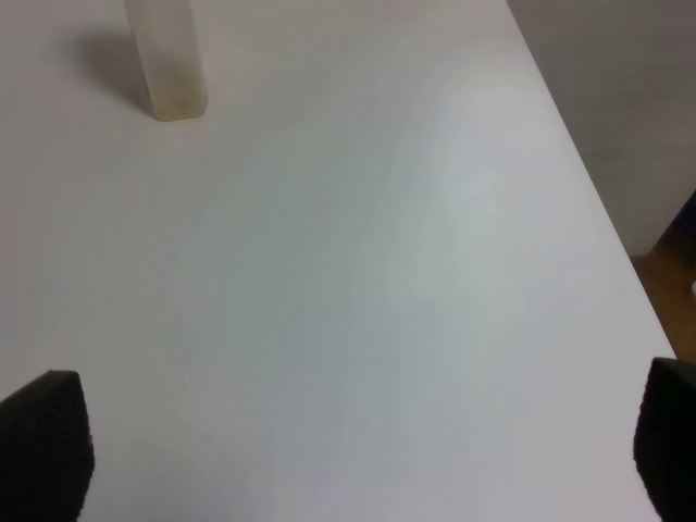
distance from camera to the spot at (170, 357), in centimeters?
36.6 cm or so.
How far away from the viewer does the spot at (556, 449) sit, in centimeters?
34.6 cm from the camera.
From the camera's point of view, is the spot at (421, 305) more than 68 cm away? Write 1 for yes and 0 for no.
0
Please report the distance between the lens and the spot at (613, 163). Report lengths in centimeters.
The depth is 114.1 cm.
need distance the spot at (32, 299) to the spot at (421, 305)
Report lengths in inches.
Just about 8.9 in.
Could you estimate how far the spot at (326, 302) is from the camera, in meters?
0.398 m or so.
